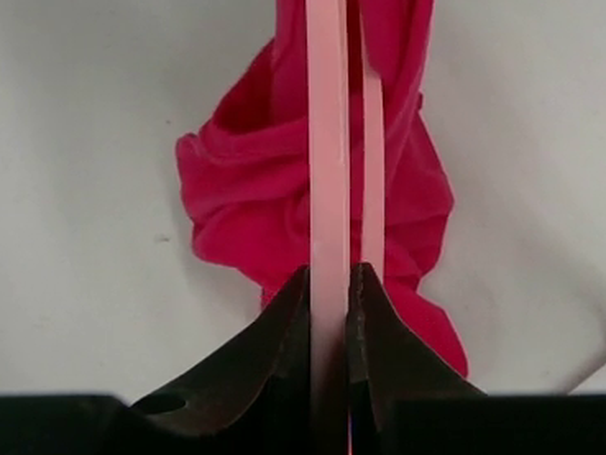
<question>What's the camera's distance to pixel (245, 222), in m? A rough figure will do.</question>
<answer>0.34 m.</answer>
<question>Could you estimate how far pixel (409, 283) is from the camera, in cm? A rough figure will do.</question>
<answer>37 cm.</answer>
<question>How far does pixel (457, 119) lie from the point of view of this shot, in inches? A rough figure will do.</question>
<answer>18 in.</answer>
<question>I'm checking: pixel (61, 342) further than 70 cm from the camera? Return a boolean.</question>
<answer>False</answer>
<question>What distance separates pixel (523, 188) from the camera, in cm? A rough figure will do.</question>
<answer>42 cm.</answer>
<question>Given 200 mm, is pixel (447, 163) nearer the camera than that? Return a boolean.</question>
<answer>False</answer>
